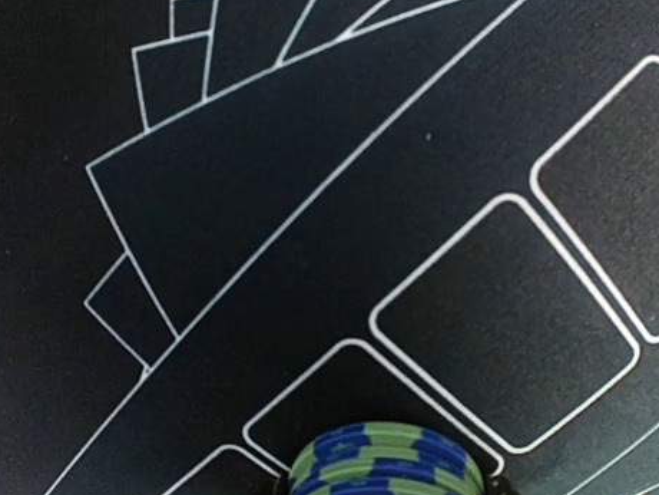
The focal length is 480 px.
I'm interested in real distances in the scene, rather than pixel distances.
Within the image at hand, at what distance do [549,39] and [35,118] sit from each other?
0.287 feet

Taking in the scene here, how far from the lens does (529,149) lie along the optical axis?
0.229 ft

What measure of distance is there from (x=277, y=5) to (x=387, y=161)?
0.029 m

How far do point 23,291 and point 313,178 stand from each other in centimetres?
6.4

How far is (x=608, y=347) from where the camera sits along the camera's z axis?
79mm

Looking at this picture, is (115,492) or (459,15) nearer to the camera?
(459,15)

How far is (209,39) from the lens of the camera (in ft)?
0.225

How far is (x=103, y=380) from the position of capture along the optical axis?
0.090 metres

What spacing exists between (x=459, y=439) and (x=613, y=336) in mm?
36

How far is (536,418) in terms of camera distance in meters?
0.085

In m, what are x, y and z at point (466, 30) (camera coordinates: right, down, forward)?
(0.020, -0.032, 0.065)

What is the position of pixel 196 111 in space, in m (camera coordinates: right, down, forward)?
(-0.021, -0.021, 0.072)

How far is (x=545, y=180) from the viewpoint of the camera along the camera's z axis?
7.1 cm

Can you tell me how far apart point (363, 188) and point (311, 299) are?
2.0 cm

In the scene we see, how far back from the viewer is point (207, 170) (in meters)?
0.075

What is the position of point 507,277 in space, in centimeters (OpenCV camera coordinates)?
(3.0, 0.5, 7.6)

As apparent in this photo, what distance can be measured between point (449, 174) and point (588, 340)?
0.041 m

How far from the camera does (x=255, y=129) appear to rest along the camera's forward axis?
0.072 meters

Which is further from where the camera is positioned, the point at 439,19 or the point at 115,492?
the point at 115,492

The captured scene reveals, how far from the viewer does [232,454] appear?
9.2 cm

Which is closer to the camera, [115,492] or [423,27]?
[423,27]
